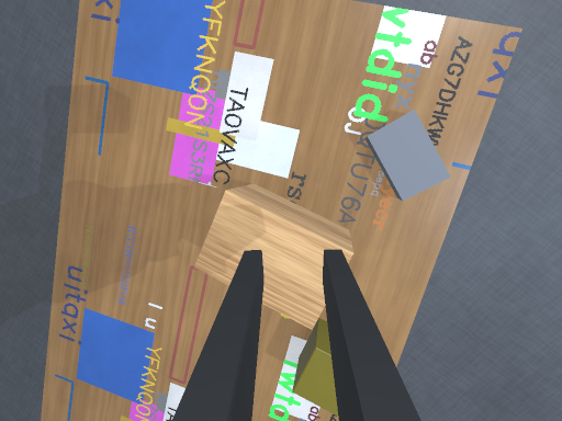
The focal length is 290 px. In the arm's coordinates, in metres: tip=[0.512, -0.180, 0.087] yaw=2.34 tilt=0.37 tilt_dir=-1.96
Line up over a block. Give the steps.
Block: at (280, 245)
Going straight down, the gripper lands at: (307, 231)
Offset right in the picture ≈ -0.016 m
Offset up in the picture ≈ -0.008 m
Picture right, in the arm's axes = (cos(yaw), sin(yaw)) = (cos(2.34), sin(2.34)) = (-0.696, 0.718)
Picture up, in the arm's axes = (-sin(yaw), cos(yaw)) = (-0.718, -0.696)
Move = offset right · picture right + offset up · picture up = -0.016 · (-0.696, 0.718) + (-0.008) · (-0.718, -0.696) = (0.017, -0.006) m
Target = tip + move = (0.512, -0.180) + (0.017, -0.006) = (0.529, -0.186) m
Length of the move = √(0.017² + (-0.006)²) = 0.018 m
Already lined up (within 0.02 m)? 0.018 < 0.02, so yes
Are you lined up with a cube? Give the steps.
Cube: at (316, 371)
Going straight down, the gripper lands at: (307, 231)
Offset right in the picture ≈ 0.004 m
Offset up in the picture ≈ -0.101 m
Picture right, in the arm's axes = (cos(yaw), sin(yaw)) = (cos(2.34), sin(2.34)) = (-0.696, 0.718)
Picture up, in the arm's axes = (-sin(yaw), cos(yaw)) = (-0.718, -0.696)
Move = offset right · picture right + offset up · picture up = 0.004 · (-0.696, 0.718) + (-0.101) · (-0.718, -0.696) = (0.070, 0.073) m
Target = tip + move = (0.512, -0.180) + (0.070, 0.073) = (0.582, -0.107) m
Length of the move = √(0.070² + 0.073²) = 0.101 m
Lined up (within 0.02 m)? 0.101 ≥ 0.02, so no
